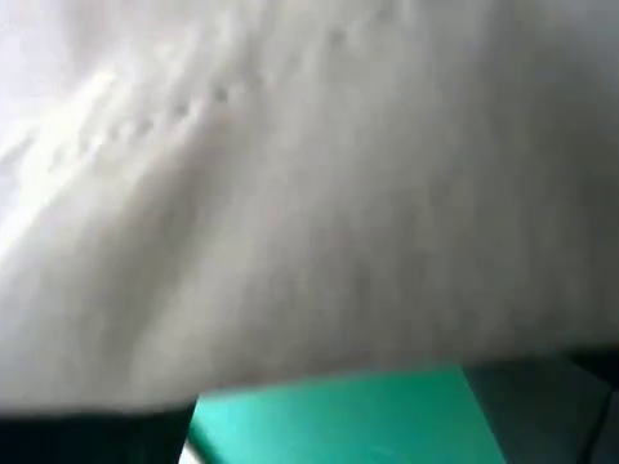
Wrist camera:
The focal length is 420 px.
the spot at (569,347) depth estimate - 2.8 inches
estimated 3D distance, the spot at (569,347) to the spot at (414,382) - 2.6 inches
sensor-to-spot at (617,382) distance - 2.3 inches
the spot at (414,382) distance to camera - 5.1 inches
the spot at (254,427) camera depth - 6.3 inches
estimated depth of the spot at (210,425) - 6.7 inches
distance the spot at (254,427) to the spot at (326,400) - 1.4 inches
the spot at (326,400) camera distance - 5.7 inches
